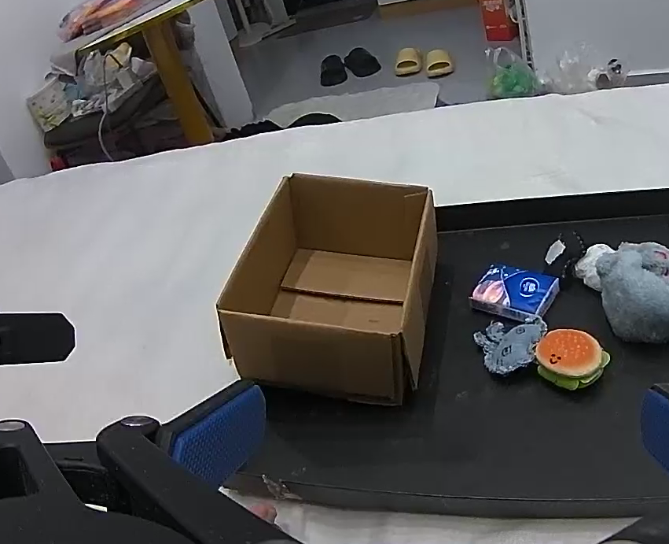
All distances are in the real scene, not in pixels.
distance from point (492, 18) to point (213, 456)?
2.41 meters.
i need the depth for point (130, 190)
1.05 meters.
I want to know how far point (41, 94) is from the camera.
1.72 meters.
Which one is farther, camera-wise: point (492, 18) or point (270, 82)?
Point (270, 82).
How far off is point (0, 25) from whoever took this picture?
1.57 meters.
What's the spatial distance between point (41, 94) and point (482, 42)?
1.72 meters.
